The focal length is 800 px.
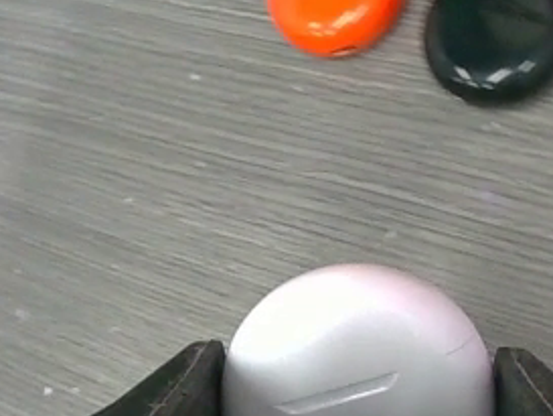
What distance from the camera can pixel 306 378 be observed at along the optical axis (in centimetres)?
12.9

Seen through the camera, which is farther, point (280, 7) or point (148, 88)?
point (148, 88)

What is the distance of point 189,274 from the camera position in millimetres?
291

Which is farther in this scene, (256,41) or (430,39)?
(256,41)

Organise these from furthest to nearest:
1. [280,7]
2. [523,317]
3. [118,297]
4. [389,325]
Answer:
[118,297] > [280,7] > [523,317] > [389,325]

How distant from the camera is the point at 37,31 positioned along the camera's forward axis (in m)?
0.354

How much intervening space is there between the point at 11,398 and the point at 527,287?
20.0 centimetres

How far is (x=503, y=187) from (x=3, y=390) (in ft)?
0.671

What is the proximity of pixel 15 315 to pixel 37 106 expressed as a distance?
0.086 metres

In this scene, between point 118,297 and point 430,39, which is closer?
point 430,39

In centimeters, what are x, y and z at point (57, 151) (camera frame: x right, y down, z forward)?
(-8.6, -2.2, 33.2)

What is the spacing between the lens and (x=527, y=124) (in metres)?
0.250

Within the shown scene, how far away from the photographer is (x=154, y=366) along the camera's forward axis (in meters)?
0.289

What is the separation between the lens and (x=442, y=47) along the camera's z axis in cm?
25.0

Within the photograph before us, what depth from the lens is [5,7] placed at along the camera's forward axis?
0.365 metres

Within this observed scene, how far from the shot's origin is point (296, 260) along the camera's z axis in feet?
0.899

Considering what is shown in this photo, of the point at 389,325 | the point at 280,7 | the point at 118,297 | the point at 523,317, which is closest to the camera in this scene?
the point at 389,325

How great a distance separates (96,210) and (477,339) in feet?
0.700

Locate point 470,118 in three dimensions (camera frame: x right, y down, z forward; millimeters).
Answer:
(64, -29, 259)

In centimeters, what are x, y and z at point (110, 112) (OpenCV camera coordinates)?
(-6.4, -3.7, 32.6)

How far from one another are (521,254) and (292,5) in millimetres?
114

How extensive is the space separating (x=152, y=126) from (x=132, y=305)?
0.069 meters

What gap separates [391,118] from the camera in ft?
0.890
